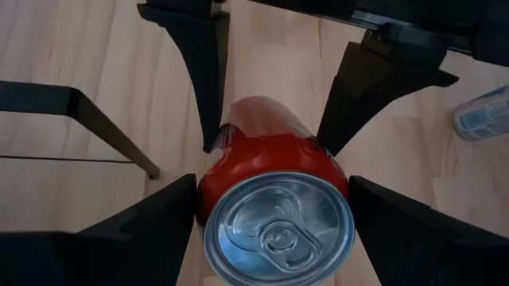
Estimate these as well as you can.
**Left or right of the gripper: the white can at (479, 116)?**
right

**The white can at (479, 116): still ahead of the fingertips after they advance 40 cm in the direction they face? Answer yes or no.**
No

